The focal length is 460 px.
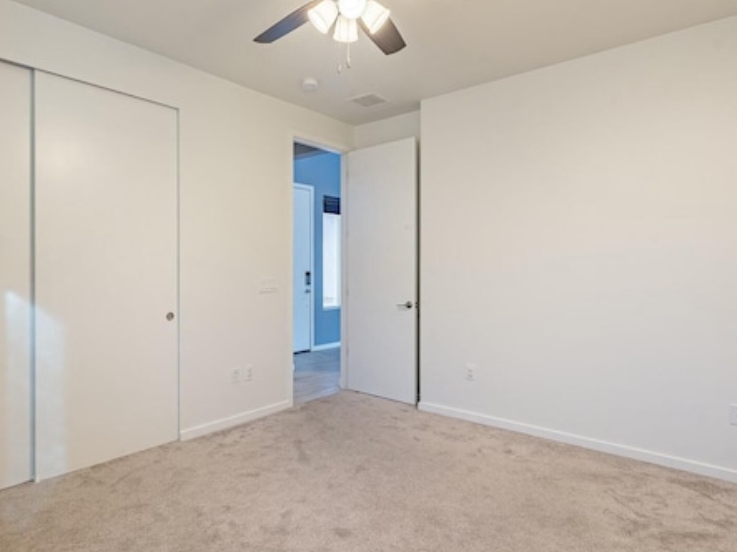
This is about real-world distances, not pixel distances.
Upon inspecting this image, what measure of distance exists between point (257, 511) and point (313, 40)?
2.73 meters

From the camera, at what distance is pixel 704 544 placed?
223 centimetres

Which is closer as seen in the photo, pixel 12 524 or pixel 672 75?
pixel 12 524

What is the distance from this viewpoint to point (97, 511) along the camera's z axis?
2.25 m

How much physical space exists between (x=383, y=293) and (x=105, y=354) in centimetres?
240

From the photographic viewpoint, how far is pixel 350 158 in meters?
4.56

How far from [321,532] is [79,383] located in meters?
1.71

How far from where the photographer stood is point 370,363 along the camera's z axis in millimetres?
4469

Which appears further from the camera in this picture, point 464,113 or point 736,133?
point 464,113

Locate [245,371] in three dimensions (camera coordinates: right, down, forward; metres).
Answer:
(-1.01, 0.77, 3.65)

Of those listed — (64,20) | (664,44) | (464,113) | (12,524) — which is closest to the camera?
(12,524)

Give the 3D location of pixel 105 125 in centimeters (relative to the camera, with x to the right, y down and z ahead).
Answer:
(-167, -96, 276)

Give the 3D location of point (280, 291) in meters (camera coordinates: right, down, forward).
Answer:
(-0.78, 0.13, 3.95)

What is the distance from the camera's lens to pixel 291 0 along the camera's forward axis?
2390 millimetres

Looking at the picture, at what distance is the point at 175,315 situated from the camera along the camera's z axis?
3161 millimetres

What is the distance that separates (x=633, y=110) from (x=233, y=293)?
10.0 feet

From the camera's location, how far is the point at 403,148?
418 centimetres

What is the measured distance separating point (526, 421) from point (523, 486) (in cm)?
90

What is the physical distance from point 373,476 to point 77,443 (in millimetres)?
1800

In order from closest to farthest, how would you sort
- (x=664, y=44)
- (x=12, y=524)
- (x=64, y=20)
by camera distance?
(x=12, y=524) < (x=64, y=20) < (x=664, y=44)

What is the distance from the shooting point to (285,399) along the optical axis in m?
4.00

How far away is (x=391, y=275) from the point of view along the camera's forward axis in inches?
169

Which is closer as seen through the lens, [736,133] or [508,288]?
[736,133]
